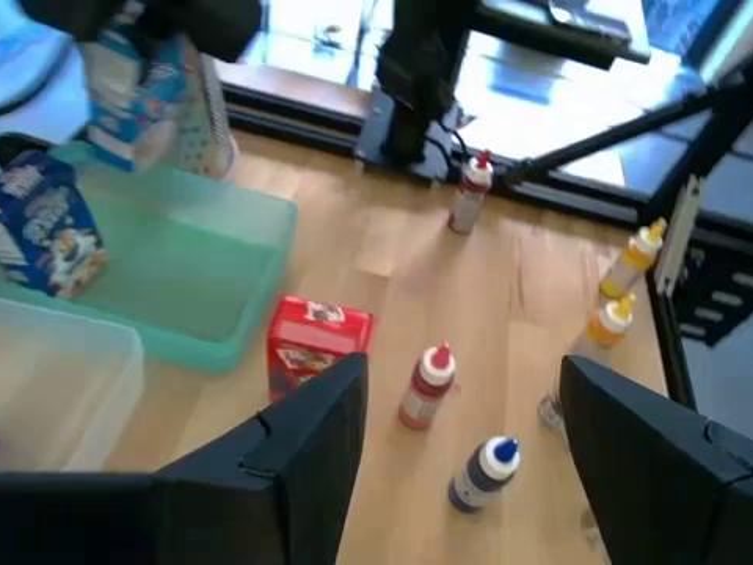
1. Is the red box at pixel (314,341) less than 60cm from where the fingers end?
yes
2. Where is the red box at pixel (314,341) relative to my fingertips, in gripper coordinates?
left: 8.5cm, then down: 10.7cm, then forward: 23.8cm
